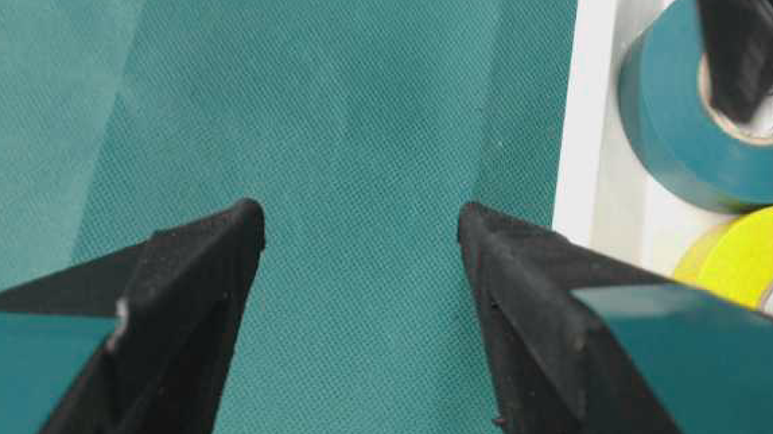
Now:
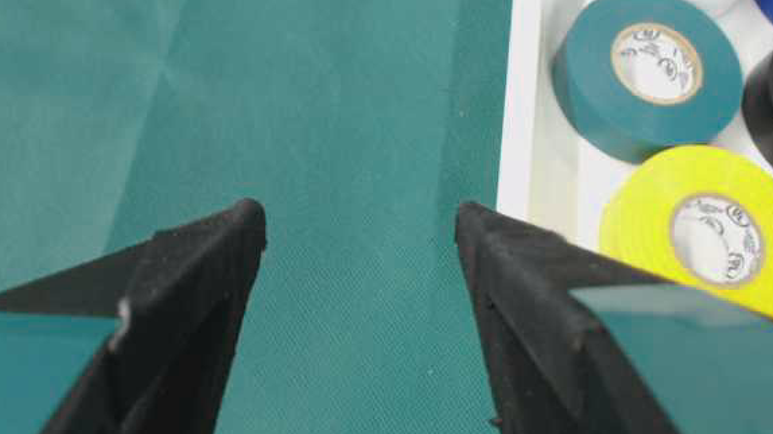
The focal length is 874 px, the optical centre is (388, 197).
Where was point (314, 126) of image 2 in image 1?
[312, 163]
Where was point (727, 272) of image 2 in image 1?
out of view
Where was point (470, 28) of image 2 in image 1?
[514, 23]
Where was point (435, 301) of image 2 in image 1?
[460, 397]
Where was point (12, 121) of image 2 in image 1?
out of view
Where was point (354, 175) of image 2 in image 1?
[363, 231]
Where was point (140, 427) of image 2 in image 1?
on the gripper
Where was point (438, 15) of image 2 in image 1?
[473, 5]
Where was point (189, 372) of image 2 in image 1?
on the gripper
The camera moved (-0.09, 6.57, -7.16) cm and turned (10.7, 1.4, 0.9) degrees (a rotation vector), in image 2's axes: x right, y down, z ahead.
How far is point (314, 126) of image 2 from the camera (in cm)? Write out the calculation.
Match in image 1: (312, 163)
Lens distortion: small
With the camera's turn undone = (312, 163) rotated by (-10.7, -1.4, -0.9) degrees = (290, 329)
Disparity in y = 329 - 126 = 203 px
Pixels from centre = 329 - 197 = 132 px
Depth = (focal length * move down - pixels from centre * move ahead) / disparity = (874 * 6.57 - 132 * (-7.16)) / 203 = (5742.18 - (-945.12)) / 203 = 6687.3 / 203 = 32.9 cm
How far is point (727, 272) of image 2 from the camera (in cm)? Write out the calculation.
Match in image 1: out of view, so can't triangulate
Estimated depth ~ 31.2 cm
